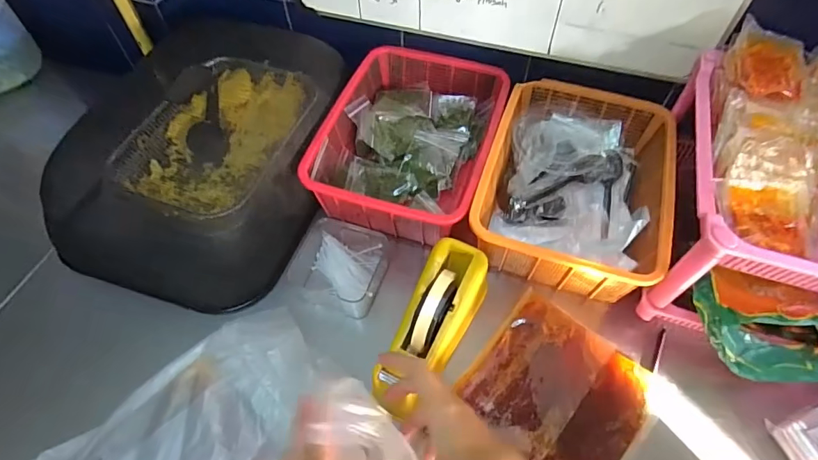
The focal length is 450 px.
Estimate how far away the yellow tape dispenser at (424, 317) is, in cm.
51.6
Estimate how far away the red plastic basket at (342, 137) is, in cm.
66.7
